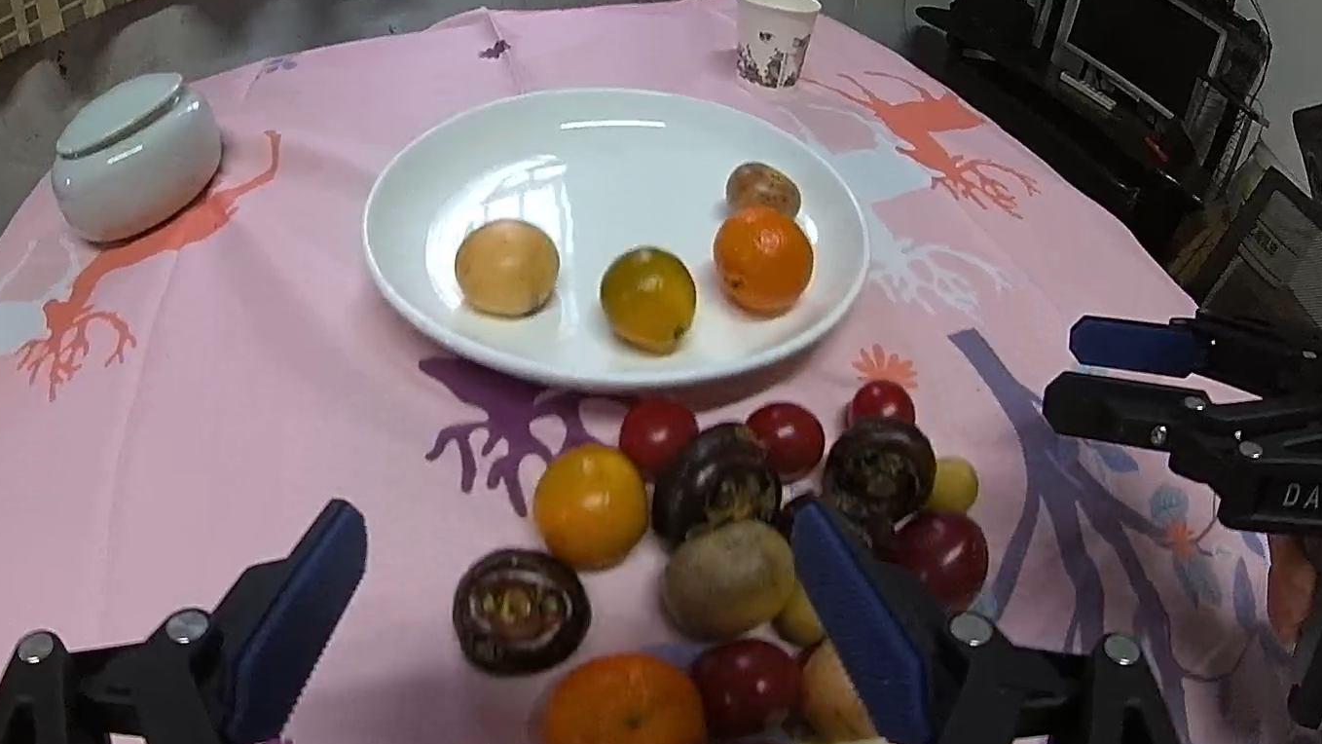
<question>If a wiper moved leftward across the whole photo, which would it pass later, the dark ringed fruit at (519, 612) or the orange at (761, 261)?
[A] the dark ringed fruit
[B] the orange</question>
<answer>A</answer>
<question>If something moved straight from the lens to each object at the same pace, which trip, to the paper cup at (773, 37) or the orange at (761, 261), would be slower?
[A] the paper cup
[B] the orange</question>
<answer>A</answer>
<question>If the image is rotated 180 degrees, which side of the orange at (761, 261) does the lidded white jar at (133, 157) end up on: right or left?
[A] right
[B] left</question>
<answer>A</answer>
<question>Pulled directly away from the camera, would the dark ringed fruit at (519, 612) lead the way ahead of the lidded white jar at (133, 157)?
[A] no
[B] yes</question>
<answer>A</answer>
<question>Which way do you tap the paper cup at (773, 37), left or right in this view, to close the gap between it and the dark ringed fruit at (519, 612)?
[A] right
[B] left</question>
<answer>B</answer>
<question>To retreat from the lidded white jar at (133, 157), should a gripper at the image's centre head right or left in the picture?
[A] right
[B] left</question>
<answer>A</answer>
